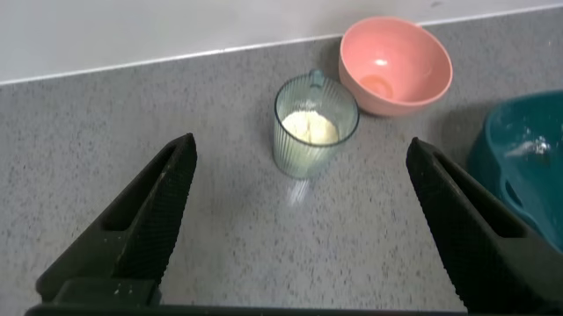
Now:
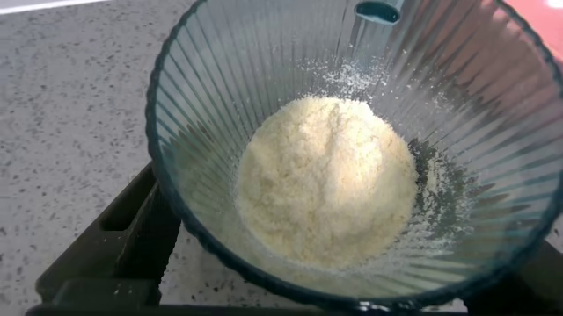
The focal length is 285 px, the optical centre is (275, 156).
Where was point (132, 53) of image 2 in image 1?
[197, 87]
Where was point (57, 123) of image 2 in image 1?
[167, 122]
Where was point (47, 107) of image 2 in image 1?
[160, 115]
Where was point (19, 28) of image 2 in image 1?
[130, 75]
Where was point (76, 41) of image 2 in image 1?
[164, 81]
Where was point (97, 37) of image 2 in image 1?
[175, 79]
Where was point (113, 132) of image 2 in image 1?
[198, 125]
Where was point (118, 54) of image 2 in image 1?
[190, 88]
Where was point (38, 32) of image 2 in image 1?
[142, 77]
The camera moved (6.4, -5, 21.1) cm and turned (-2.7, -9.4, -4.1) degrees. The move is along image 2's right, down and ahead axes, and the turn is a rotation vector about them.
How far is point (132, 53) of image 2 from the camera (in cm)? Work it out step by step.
Match in image 1: (197, 87)
Lens distortion: small
Without the rotation = (197, 87) rotated by (2.7, 9.4, 4.1) degrees = (250, 71)
Disparity in x = 250 - 132 = 118 px
Pixels from centre = 250 - 275 = -25 px
Depth = (focal length * move right - pixels from centre * move ahead) / disparity = (285 * 6.4 - (-25) * 21.1) / 118 = (1824 - (-527.5)) / 118 = 2351.5 / 118 = 19.9 cm
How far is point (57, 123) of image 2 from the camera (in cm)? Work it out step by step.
Match in image 1: (167, 122)
Lens distortion: small
Without the rotation = (167, 122) rotated by (2.7, 9.4, 4.1) degrees = (220, 104)
Disparity in x = 220 - 57 = 163 px
Pixels from centre = 220 - 275 = -55 px
Depth = (focal length * move right - pixels from centre * move ahead) / disparity = (285 * 6.4 - (-55) * 21.1) / 163 = (1824 - (-1160.5)) / 163 = 2984.5 / 163 = 18.3 cm
